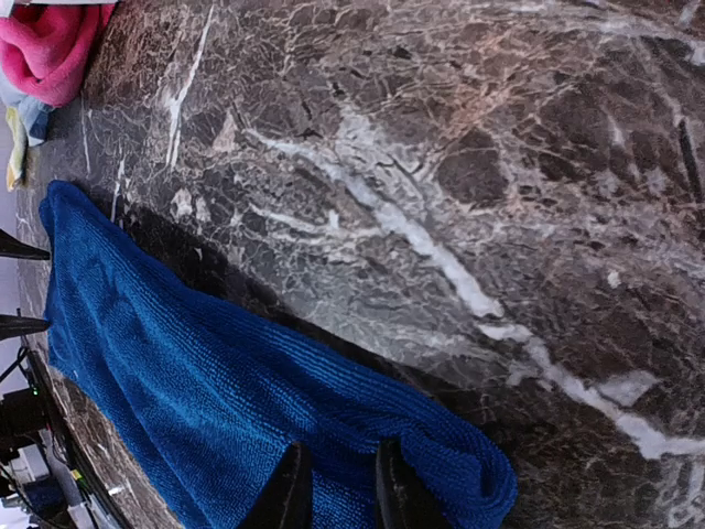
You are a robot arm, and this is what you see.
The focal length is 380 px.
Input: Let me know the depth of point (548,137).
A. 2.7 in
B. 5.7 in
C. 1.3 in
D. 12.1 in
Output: A.
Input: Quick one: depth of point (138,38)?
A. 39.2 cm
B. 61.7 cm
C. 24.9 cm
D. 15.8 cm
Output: D.
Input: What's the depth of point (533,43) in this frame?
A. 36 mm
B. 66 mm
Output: B.
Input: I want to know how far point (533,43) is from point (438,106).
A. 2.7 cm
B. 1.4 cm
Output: A.
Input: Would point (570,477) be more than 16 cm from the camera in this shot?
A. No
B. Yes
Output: A.
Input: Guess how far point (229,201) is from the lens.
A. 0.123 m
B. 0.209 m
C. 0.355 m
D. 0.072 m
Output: A.
